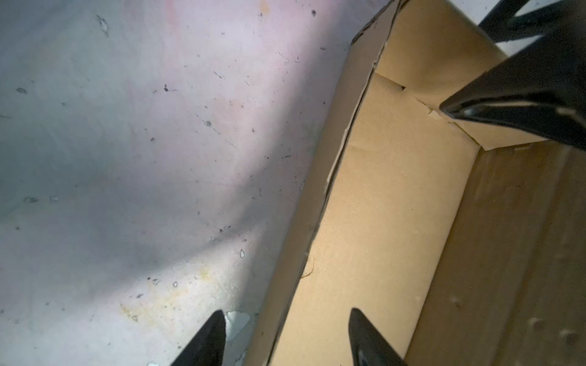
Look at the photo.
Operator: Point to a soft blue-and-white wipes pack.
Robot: not in this picture
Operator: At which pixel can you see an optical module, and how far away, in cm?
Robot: not in view
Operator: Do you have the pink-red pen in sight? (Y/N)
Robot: N
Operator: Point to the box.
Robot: [380, 221]
